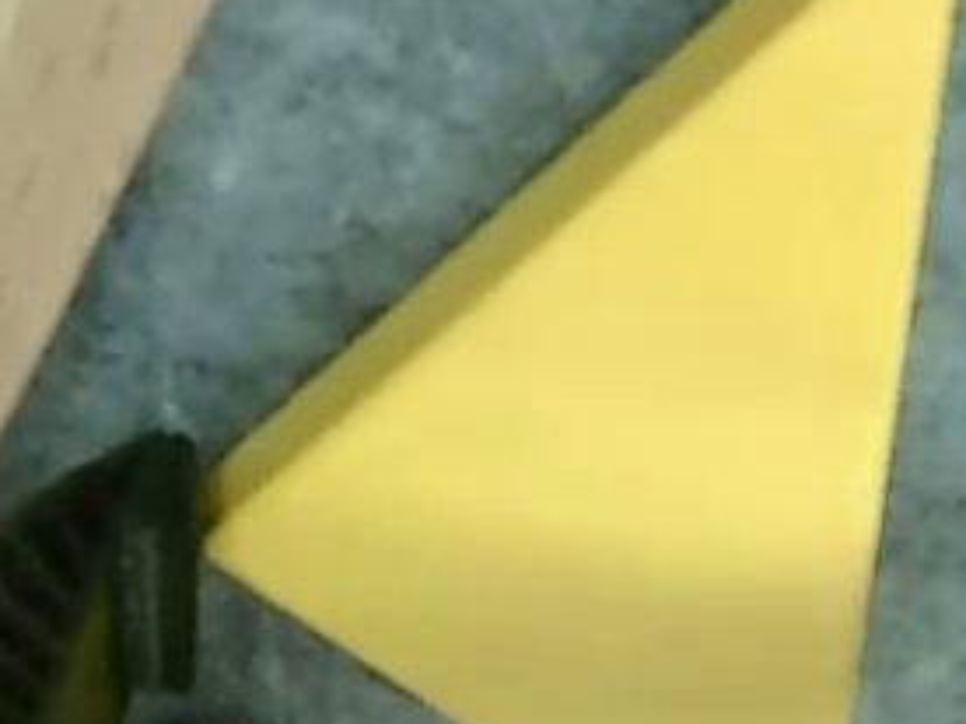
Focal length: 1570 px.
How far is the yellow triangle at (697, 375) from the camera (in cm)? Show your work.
Actual size: about 3.5 cm
Edges: (372, 329), (899, 405)
Apparent size = sqrt((899 - 372)^2 + (405 - 329)^2) = 532 px
Distance = focal length * actual size / apparent size = 1570 * 3.5 / 532 = 10.3 cm
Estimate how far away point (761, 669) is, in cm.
11.4
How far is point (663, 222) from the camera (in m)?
0.10
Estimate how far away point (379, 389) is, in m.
0.10
